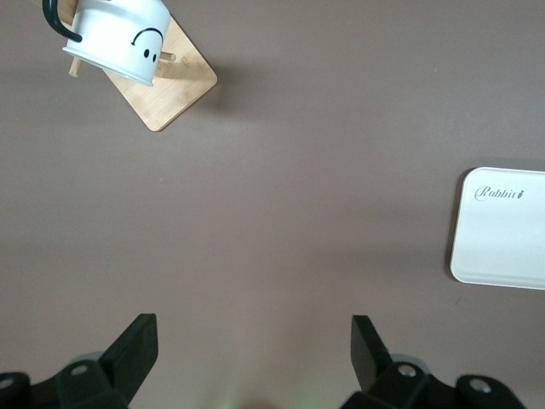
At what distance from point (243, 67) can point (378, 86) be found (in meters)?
0.247

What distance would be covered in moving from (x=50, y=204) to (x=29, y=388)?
67.1 centimetres

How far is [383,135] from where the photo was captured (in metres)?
0.606

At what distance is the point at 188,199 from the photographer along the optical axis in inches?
25.20

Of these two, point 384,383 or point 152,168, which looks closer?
point 384,383

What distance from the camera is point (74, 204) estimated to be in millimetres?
653

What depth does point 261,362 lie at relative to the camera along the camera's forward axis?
0.678 m

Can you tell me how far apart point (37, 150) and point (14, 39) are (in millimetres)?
205

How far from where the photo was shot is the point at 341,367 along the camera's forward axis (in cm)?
67.0

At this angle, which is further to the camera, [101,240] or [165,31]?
[101,240]

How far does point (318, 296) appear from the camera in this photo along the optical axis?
0.652 m

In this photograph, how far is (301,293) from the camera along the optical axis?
0.654m

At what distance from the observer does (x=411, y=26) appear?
1.898ft

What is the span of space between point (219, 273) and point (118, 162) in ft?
0.956

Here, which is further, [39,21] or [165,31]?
[39,21]

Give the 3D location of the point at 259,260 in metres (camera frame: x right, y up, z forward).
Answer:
(-0.031, -0.102, 0.649)

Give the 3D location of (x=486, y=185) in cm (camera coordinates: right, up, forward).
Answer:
(39.1, 4.2, 60.5)

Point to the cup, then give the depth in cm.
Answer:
[120,39], 33.4 cm
